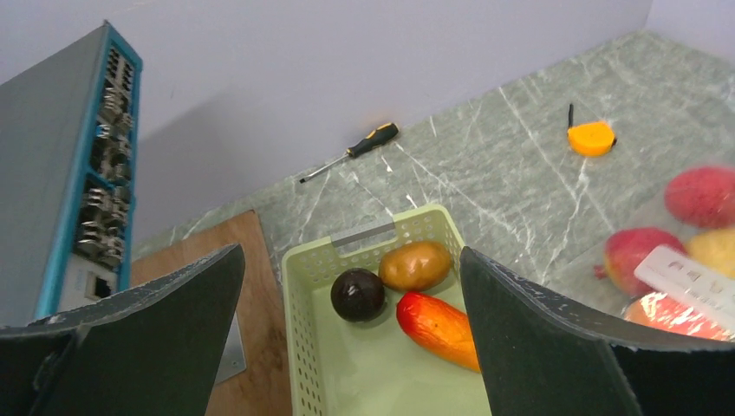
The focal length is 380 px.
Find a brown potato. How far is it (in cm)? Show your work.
Location: (417, 264)
Opposite edges: (380, 266), (451, 266)
Size in the image = 451 - 380 = 71 px
Actual size ≈ 8.5 cm
Depth = focal length * actual size / size in the image = 380 * 8.5 / 71 = 45.5 cm
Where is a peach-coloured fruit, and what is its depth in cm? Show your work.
Location: (700, 191)
Opposite edges: (699, 167), (699, 226)
Size in the image = 226 - 167 = 59 px
Actual size ≈ 6.2 cm
Depth = focal length * actual size / size in the image = 380 * 6.2 / 59 = 39.9 cm
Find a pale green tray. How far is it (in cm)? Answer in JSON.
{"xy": [363, 373], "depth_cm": 42.5}
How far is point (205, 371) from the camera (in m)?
0.115
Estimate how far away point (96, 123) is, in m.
0.257
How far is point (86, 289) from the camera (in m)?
0.178
